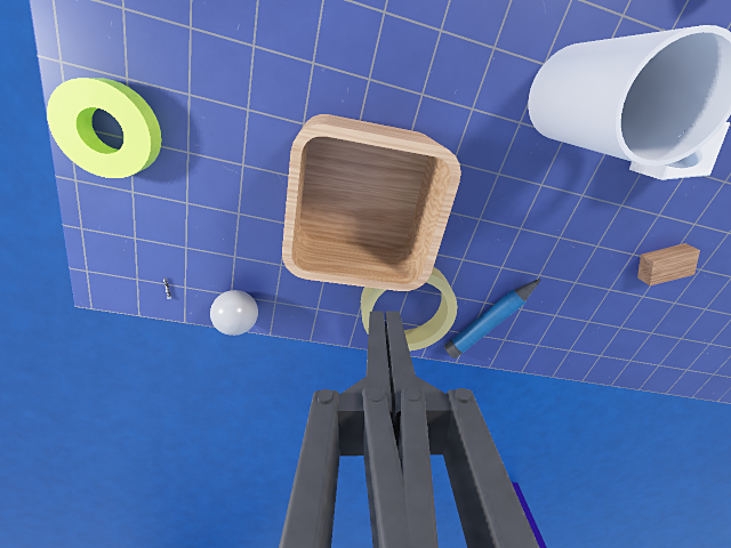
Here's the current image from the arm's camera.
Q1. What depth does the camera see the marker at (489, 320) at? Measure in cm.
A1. 37.4 cm.

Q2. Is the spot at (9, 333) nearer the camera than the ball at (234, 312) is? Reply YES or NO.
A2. NO.

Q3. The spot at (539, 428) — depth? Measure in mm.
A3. The spot at (539, 428) sits about 1603 mm away.

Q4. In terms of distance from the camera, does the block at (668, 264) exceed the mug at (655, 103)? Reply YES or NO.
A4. YES.

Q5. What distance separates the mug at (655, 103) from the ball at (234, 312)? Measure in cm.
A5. approx 36.1 cm

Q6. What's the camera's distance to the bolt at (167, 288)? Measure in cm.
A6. Around 34.4 cm.

